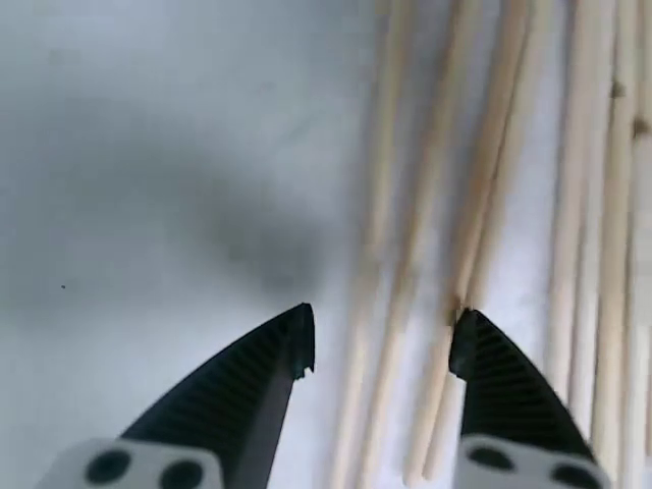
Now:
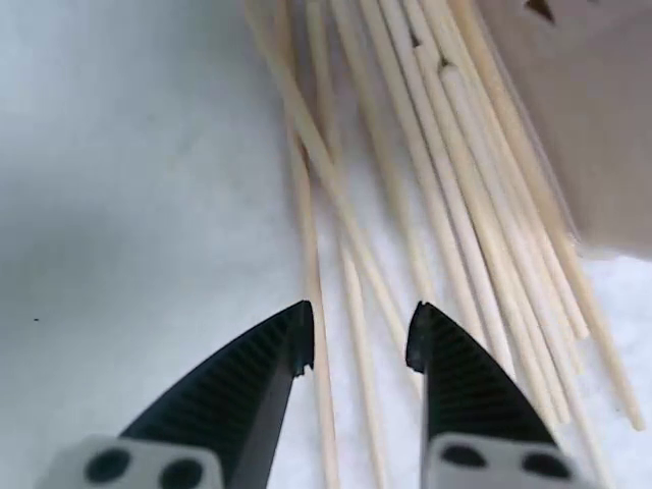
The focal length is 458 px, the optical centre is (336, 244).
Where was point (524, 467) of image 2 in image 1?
on the gripper
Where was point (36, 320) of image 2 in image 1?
[67, 284]
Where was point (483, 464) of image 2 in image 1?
on the gripper
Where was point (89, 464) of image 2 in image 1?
on the gripper
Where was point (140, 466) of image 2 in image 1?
on the gripper
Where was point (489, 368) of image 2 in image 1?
on the gripper
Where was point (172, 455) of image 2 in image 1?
on the gripper
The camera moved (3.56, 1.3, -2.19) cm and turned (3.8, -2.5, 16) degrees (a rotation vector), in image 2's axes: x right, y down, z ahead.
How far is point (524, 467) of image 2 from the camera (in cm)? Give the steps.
Match in image 1: it moves with the camera, so can't triangulate
Estimated depth ≈ 7.3 cm
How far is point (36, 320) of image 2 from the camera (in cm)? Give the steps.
Match in image 1: (67, 284)
Lens distortion: small
Corrected for the turn = (67, 284) rotated by (-3.8, 2.5, -16) degrees = (115, 383)
Parallax in x = 115 - 36 = 79 px
Pixels from centre = 115 - 336 = -221 px
Depth = (focal length * move right - pixels from centre * move ahead) / parallax = (458 * 3.56 - (-221) * (-2.19)) / 79 = (1630.48 - 483.99) / 79 = 1146.49 / 79 = 14.5 cm
